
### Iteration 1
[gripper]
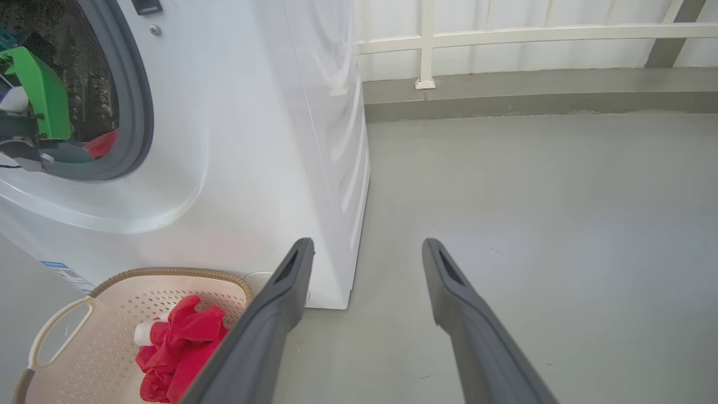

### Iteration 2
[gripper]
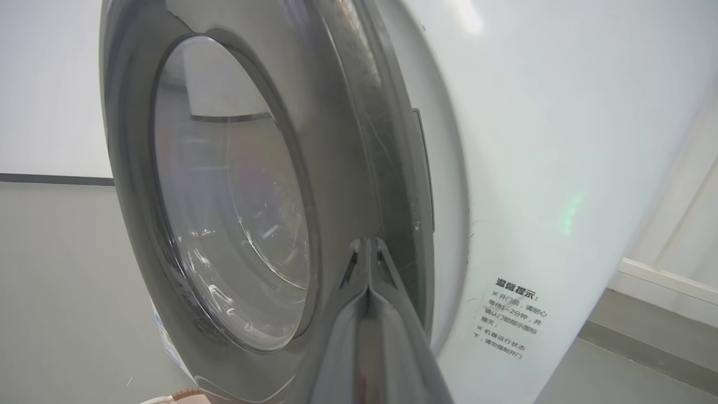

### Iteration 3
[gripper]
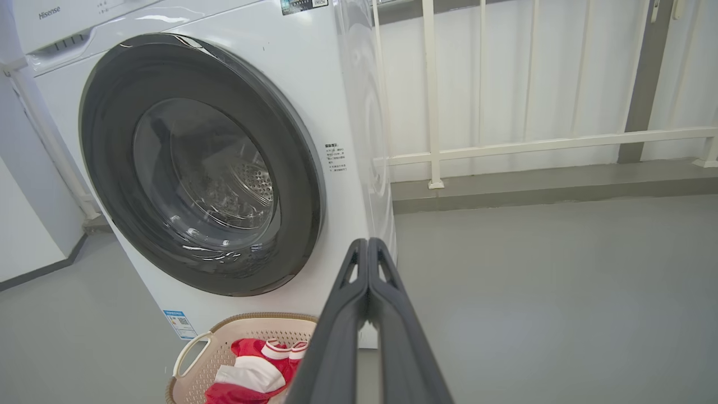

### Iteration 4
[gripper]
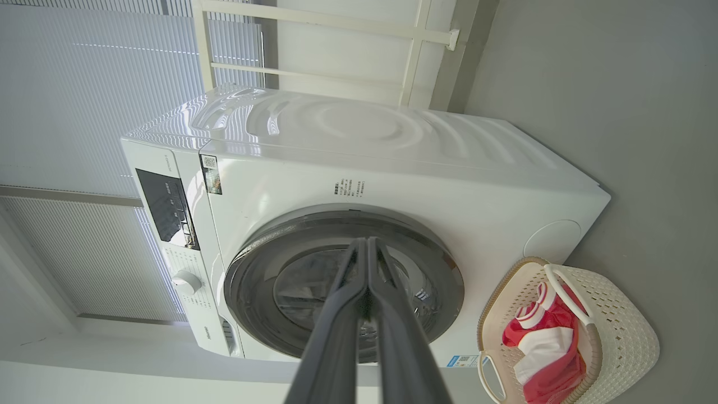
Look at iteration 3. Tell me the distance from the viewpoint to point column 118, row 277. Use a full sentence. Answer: The image puts point column 118, row 277 at a depth of 126.7 cm.
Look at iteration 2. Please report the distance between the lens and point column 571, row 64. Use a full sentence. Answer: Seen from the camera, point column 571, row 64 lies at a depth of 11.9 cm.
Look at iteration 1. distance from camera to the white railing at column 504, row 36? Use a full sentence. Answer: Measured from the camera, the white railing at column 504, row 36 is 93.8 cm away.
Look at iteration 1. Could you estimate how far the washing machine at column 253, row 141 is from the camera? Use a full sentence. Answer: The estimated depth of the washing machine at column 253, row 141 from the camera is 26.5 cm.
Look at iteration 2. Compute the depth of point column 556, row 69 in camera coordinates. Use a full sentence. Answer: Looking through the camera, point column 556, row 69 is about 12.3 cm away.
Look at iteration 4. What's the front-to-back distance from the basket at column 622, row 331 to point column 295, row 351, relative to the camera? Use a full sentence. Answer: The range offset of point column 295, row 351 beyond the basket at column 622, row 331 is 31.7 cm.
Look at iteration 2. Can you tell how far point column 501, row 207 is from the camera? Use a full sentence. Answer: The camera sees point column 501, row 207 at a depth of 17.0 cm.
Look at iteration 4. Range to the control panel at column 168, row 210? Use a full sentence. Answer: The control panel at column 168, row 210 is at a depth of 48.6 cm.
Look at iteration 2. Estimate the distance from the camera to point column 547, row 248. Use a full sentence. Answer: From where the picture was taken, point column 547, row 248 is about 15.5 cm away.
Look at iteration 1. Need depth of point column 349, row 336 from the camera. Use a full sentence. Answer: The range from the camera to point column 349, row 336 is 48.2 cm.
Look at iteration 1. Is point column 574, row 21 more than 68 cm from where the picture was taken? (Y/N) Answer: Y.
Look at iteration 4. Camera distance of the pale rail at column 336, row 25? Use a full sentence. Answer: Judging by eye, the pale rail at column 336, row 25 is 108.5 cm from the camera.
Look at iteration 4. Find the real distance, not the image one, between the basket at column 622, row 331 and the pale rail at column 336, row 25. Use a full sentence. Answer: In the real scene, the basket at column 622, row 331 and the pale rail at column 336, row 25 are separated by 127.0 cm, point to point.
